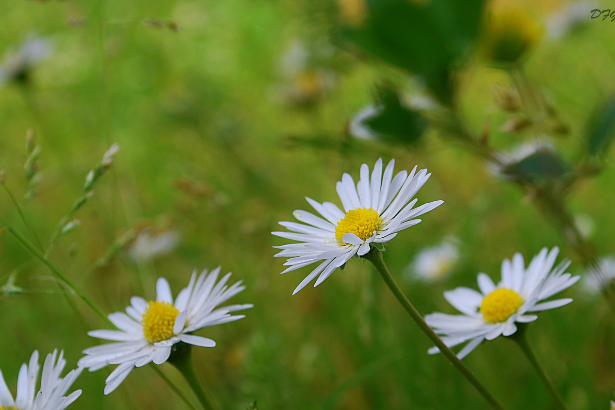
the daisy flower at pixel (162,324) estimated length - 2.8 cm
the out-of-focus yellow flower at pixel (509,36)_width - 1.2 cm
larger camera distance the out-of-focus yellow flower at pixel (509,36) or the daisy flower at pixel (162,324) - the out-of-focus yellow flower
